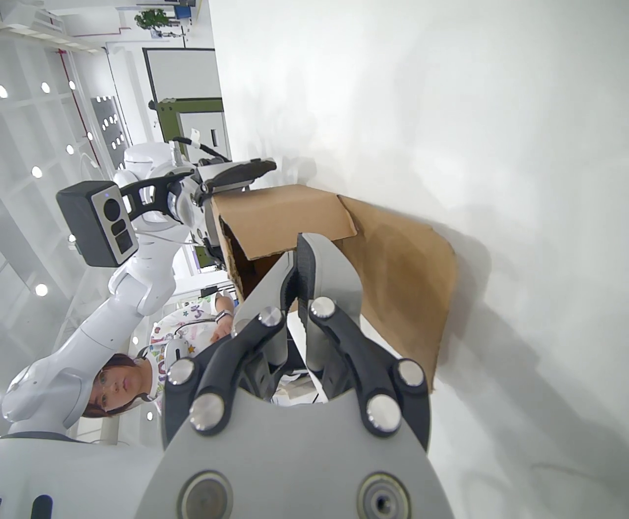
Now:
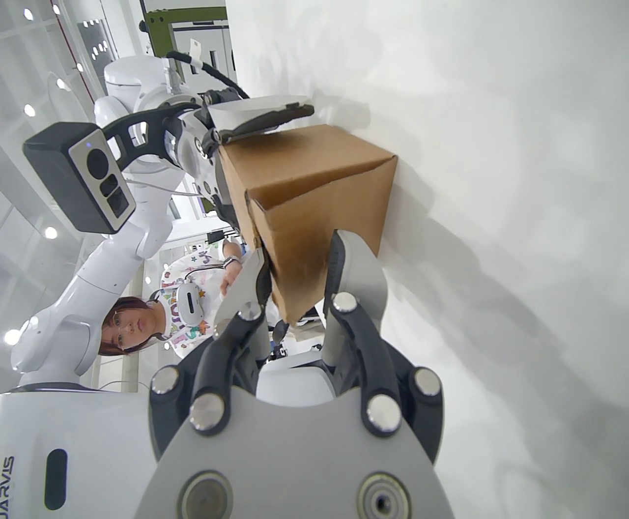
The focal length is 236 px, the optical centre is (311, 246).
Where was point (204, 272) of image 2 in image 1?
[195, 326]
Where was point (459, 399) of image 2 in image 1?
hidden
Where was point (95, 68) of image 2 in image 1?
[105, 138]
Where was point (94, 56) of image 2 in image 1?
[104, 127]
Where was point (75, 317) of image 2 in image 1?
[71, 370]
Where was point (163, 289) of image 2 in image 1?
[152, 345]
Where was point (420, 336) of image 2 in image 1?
hidden
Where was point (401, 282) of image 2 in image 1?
hidden
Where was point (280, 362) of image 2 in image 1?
hidden
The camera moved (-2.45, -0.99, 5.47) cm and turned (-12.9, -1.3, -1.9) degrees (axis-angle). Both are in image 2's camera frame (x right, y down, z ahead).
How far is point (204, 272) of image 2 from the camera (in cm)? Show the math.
In image 1: (195, 326)
Lens distortion: small
With the camera's turn undone = (195, 326) rotated by (12.9, 1.3, 1.9) degrees = (205, 266)
Parallax in y = 266 - 272 = -6 px, too small to triangulate
Depth ≈ 86.4 cm
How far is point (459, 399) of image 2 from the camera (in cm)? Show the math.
In image 1: hidden, so can't triangulate
Depth ≈ 12.5 cm
